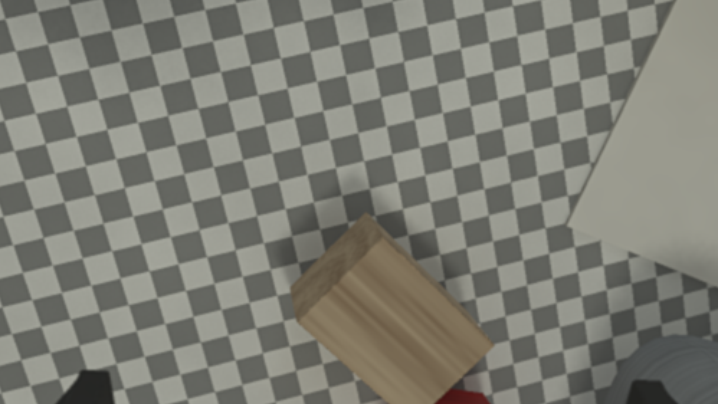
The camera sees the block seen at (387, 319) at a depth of 0.234 m.
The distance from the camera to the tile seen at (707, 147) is 0.271 m.
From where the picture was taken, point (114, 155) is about 0.238 m away.
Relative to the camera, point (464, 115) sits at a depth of 0.255 m.
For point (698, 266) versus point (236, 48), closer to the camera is point (236, 48).
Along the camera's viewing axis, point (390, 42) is 0.244 m out.
